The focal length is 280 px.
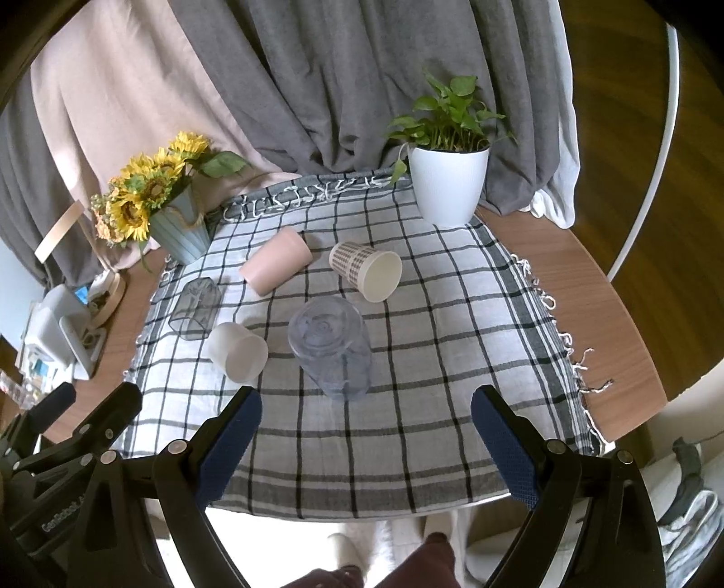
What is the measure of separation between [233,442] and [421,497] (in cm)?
23.6

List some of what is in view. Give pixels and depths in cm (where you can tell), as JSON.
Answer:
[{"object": "cloth", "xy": [430, 362], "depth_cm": 33.2}, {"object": "sunflowers", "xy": [150, 199], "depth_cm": 34.2}, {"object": "white cup", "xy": [238, 353], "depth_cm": 31.3}, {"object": "plant", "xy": [448, 177], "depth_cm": 39.4}, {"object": "square glass", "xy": [196, 308]}, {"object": "clear plastic cup", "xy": [333, 353]}]

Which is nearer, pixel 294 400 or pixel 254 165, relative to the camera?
pixel 294 400

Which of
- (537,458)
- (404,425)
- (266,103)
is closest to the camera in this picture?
(537,458)

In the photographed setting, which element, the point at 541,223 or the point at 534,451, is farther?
the point at 541,223

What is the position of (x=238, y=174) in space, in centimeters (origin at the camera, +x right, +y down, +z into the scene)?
(-30.1, -32.2, 55.1)

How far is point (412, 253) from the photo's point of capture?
0.451 m

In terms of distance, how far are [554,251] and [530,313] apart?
182 millimetres

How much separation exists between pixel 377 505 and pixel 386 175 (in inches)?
24.30

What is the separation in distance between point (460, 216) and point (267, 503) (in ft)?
1.738

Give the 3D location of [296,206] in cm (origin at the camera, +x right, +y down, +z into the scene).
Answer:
(-15.8, -23.7, 59.3)

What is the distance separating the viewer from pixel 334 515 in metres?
0.235

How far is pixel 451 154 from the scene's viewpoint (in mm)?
354

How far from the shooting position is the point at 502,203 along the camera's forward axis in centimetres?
48.5

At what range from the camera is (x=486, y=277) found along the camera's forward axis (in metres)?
0.399

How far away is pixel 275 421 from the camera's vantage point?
0.309m

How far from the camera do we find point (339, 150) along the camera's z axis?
56.0 centimetres

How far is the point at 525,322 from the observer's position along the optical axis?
0.341 meters
